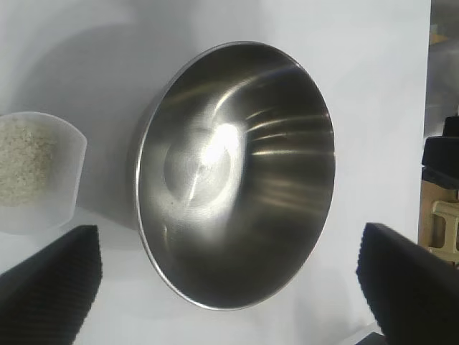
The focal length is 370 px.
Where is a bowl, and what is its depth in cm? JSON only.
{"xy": [234, 167], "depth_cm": 37.9}
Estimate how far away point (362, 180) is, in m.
0.552
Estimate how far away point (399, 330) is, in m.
0.100
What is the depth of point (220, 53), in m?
0.269
